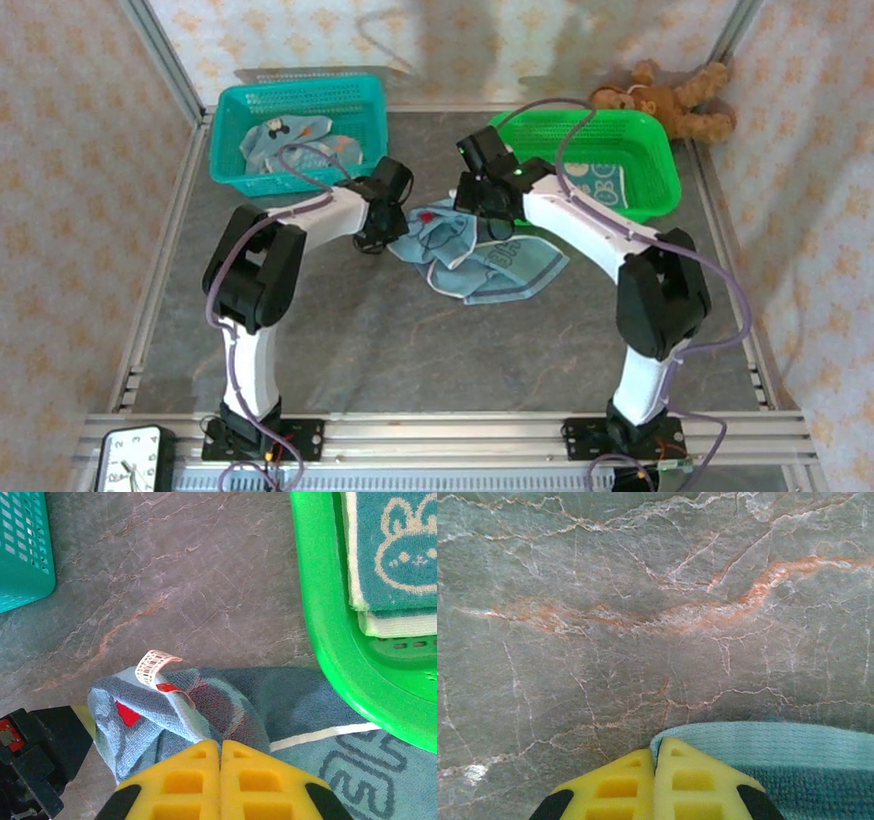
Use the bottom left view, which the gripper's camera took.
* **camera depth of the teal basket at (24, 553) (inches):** 9.2
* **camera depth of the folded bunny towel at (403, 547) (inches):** 6.7
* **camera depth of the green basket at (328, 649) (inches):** 4.4
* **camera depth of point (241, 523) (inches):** 9.0
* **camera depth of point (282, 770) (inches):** 2.8
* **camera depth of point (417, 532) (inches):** 6.7
